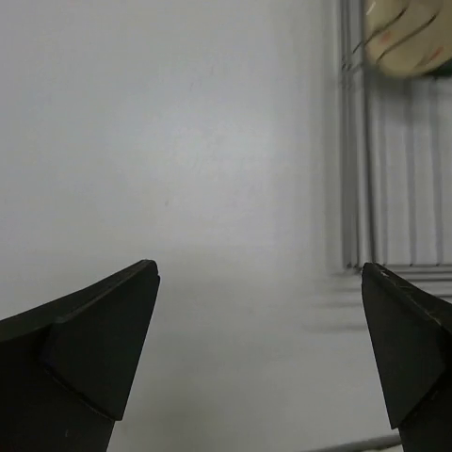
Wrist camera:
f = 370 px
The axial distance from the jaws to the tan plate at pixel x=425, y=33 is 25.2 centimeters.
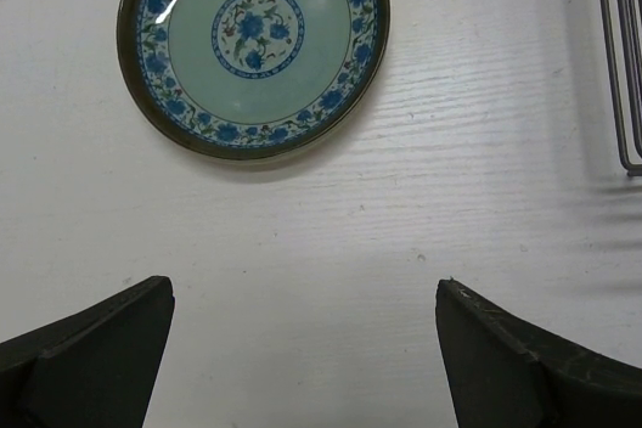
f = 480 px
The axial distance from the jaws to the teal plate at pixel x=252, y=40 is 17.3 centimeters.
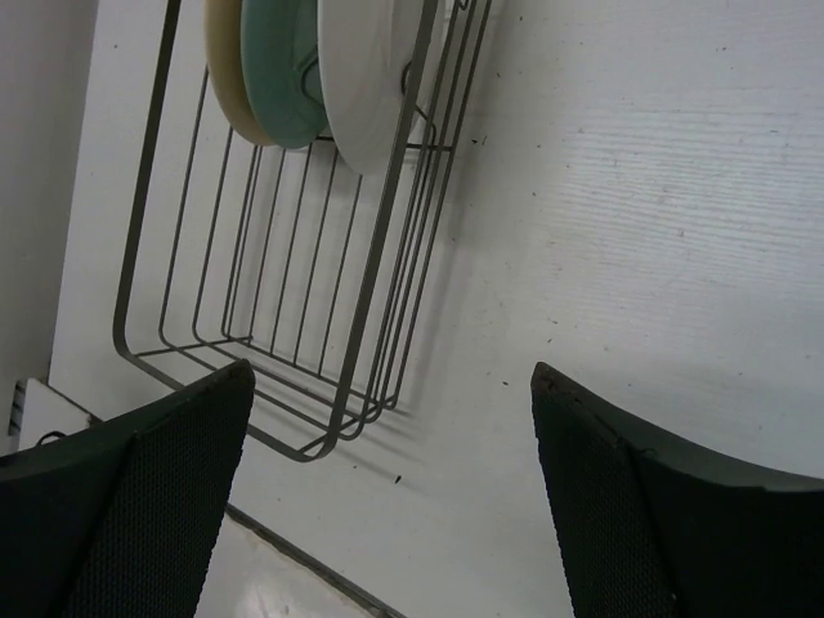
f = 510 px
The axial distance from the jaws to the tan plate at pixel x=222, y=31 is 26.0 centimeters.
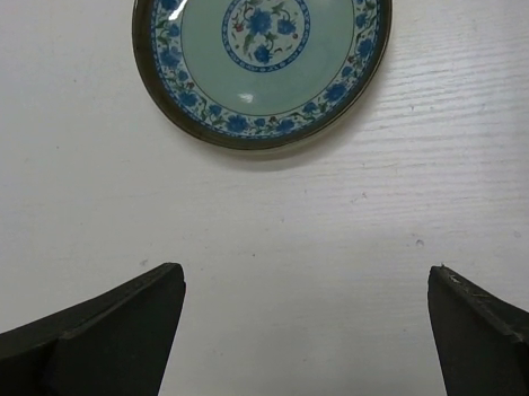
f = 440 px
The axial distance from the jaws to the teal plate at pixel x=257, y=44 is 16.6 centimeters.
